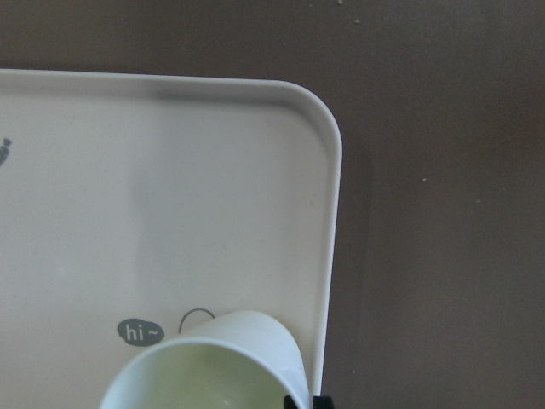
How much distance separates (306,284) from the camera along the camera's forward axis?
0.206 m

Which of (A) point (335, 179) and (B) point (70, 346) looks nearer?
(A) point (335, 179)

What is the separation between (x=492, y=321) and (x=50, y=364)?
0.250 meters

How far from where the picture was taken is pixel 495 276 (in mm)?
194

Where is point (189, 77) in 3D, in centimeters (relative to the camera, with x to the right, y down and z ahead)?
(-4.4, -6.6, 20.8)

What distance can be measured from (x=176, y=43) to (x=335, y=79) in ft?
0.286

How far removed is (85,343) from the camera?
0.760 feet

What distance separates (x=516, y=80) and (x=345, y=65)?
8.1cm

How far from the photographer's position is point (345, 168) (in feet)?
0.661

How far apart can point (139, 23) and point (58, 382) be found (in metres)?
0.214

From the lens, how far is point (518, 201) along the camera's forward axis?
7.47 inches

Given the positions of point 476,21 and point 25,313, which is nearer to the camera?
point 476,21

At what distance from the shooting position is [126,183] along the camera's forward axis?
22.0 centimetres

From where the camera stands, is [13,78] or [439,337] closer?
[439,337]

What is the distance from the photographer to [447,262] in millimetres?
197

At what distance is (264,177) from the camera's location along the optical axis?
20.7 cm

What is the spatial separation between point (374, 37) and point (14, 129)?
0.681 ft

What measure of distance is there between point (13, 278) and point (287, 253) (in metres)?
0.168

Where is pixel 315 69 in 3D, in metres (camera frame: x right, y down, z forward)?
(0.021, -0.068, 0.200)

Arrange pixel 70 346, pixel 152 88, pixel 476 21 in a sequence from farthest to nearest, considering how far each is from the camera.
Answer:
pixel 70 346
pixel 152 88
pixel 476 21

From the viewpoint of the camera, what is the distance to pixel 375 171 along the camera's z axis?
0.654ft

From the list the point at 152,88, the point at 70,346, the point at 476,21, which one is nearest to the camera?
the point at 476,21

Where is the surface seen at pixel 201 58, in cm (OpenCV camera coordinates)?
(-3.8, -7.7, 20.9)
